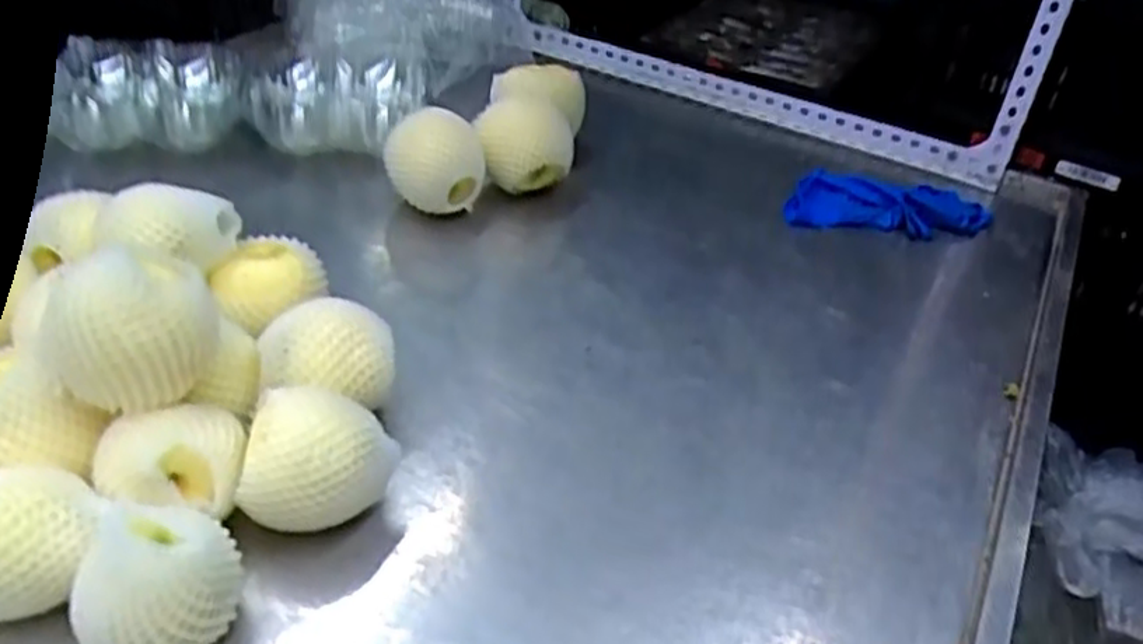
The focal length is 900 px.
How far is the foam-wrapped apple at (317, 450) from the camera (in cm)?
59.8
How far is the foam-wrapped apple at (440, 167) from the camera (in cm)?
97.4
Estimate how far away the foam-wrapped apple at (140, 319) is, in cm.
57.3
